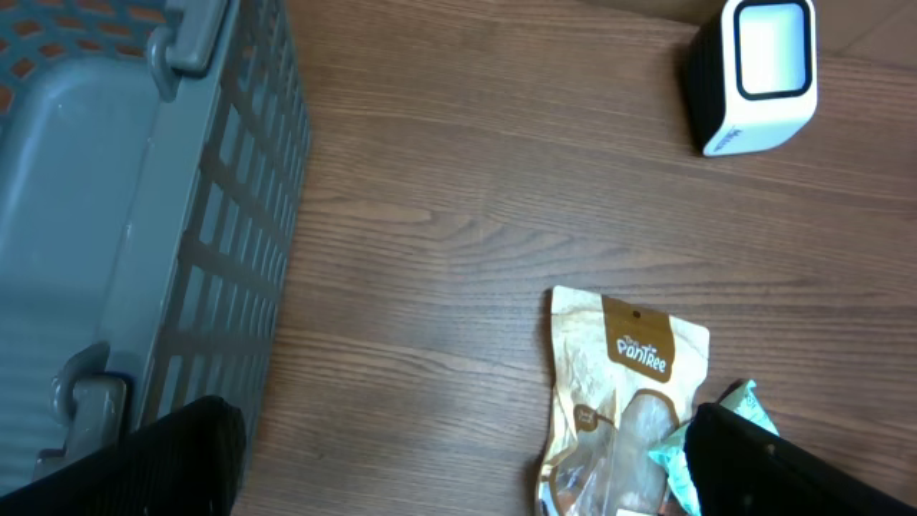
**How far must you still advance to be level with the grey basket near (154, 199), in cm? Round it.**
6 cm or so.

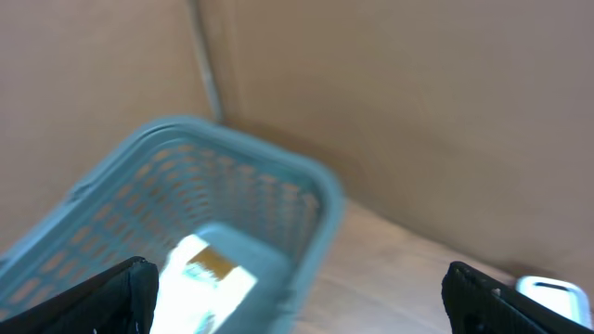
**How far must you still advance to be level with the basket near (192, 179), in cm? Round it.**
37 cm or so.

